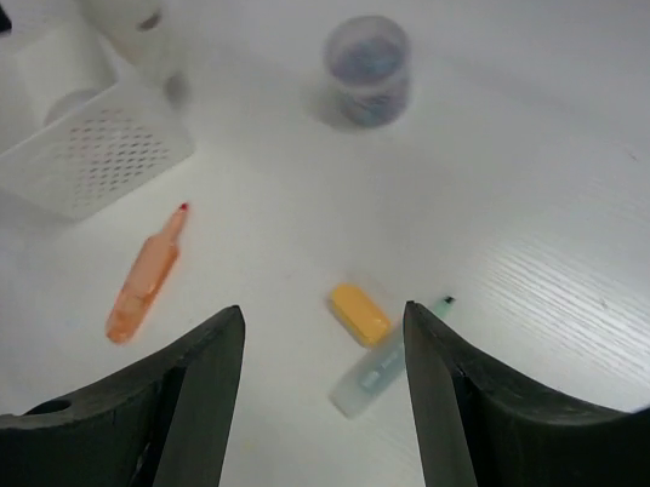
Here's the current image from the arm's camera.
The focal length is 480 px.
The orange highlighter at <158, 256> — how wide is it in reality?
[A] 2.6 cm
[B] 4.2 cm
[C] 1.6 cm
[A] 2.6 cm

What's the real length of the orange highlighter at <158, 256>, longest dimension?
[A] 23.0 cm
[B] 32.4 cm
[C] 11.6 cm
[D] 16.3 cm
[C] 11.6 cm

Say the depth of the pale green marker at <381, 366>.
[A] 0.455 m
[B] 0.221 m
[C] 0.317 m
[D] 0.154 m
[C] 0.317 m

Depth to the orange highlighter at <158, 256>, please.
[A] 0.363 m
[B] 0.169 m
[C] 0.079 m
[A] 0.363 m

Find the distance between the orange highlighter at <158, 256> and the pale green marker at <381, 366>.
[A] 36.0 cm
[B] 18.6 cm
[B] 18.6 cm

